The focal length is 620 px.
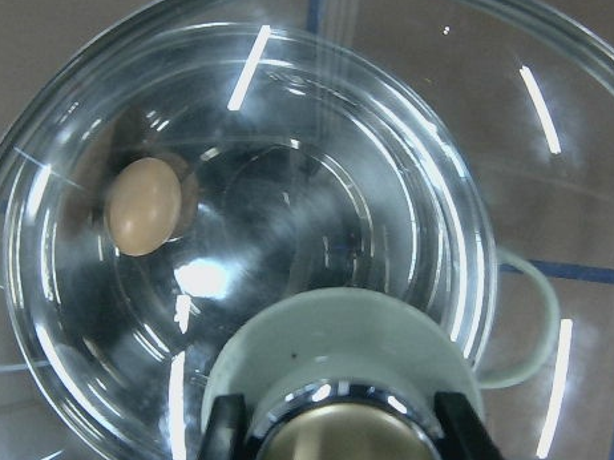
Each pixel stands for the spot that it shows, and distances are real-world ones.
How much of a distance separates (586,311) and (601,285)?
21 mm

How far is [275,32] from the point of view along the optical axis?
209 millimetres

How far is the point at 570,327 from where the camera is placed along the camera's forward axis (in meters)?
0.432

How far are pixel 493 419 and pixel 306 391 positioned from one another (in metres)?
0.351

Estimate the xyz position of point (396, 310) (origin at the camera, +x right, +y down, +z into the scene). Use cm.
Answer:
(2.3, 2.1, 16.4)

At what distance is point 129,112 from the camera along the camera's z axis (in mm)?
212

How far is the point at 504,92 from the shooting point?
16.01 inches

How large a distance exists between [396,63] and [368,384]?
0.311 meters

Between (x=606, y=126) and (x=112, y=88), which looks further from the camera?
(x=606, y=126)

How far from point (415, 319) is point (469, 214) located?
0.351 ft

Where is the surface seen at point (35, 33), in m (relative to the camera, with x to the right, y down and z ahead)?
(-0.187, -0.135, 0.417)

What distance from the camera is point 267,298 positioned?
0.877 ft

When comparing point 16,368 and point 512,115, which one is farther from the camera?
point 512,115

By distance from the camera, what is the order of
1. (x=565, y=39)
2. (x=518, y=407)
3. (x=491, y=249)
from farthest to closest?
1. (x=518, y=407)
2. (x=491, y=249)
3. (x=565, y=39)

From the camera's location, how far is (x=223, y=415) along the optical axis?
14.4 cm

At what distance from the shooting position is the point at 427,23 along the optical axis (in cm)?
40.2

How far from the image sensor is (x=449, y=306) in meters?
0.272

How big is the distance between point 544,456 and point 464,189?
11.14 inches

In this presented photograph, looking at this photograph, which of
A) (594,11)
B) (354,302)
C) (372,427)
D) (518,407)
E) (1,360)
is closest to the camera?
(372,427)

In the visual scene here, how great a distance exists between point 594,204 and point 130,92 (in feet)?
1.078

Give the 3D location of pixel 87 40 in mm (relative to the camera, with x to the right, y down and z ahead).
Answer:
(-150, -130, 415)

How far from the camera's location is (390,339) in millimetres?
158

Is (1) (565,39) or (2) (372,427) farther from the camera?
(1) (565,39)
